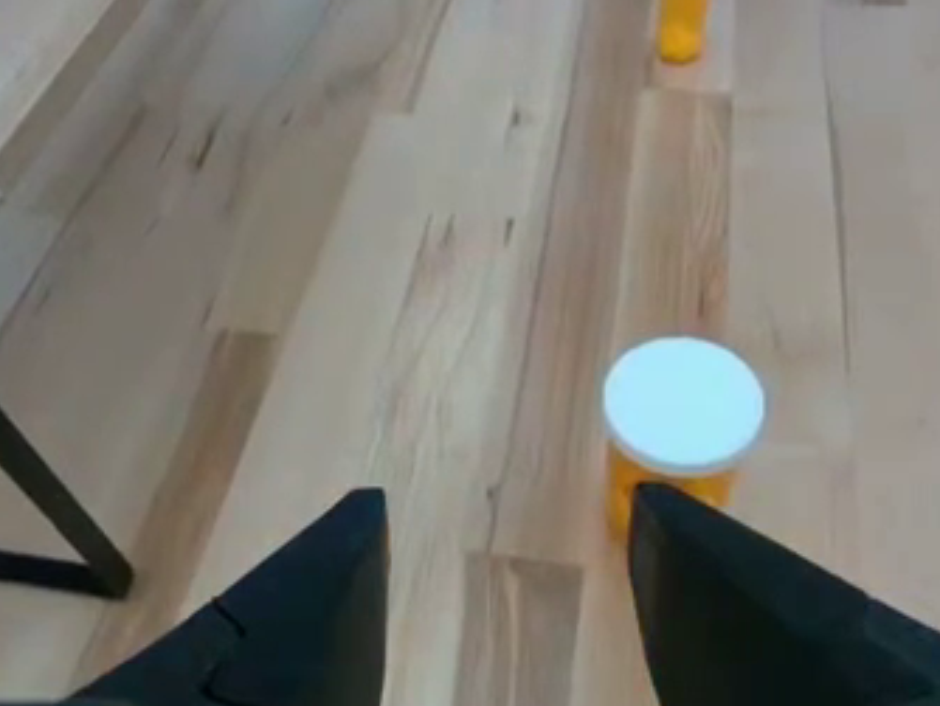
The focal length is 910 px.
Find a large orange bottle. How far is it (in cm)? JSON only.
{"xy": [679, 428], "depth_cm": 25.5}
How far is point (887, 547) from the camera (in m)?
0.297
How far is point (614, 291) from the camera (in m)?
0.377
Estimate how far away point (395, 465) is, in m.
0.336
